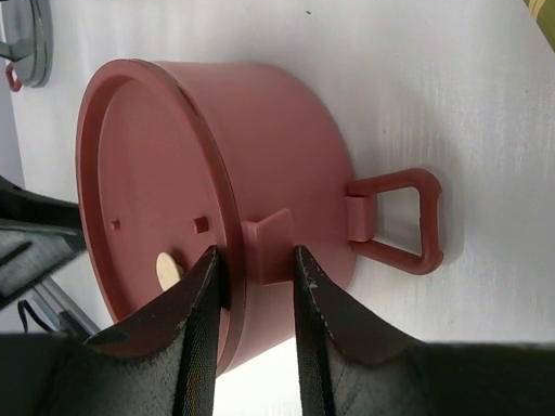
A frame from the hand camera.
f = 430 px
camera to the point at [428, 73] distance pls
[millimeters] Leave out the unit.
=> 147
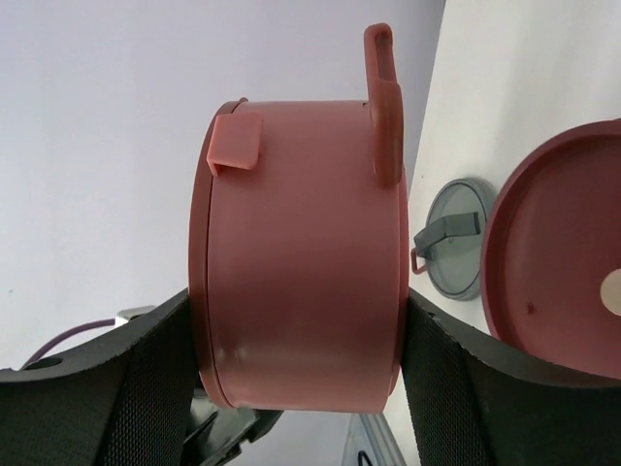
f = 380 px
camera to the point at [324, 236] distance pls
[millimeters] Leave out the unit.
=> 110
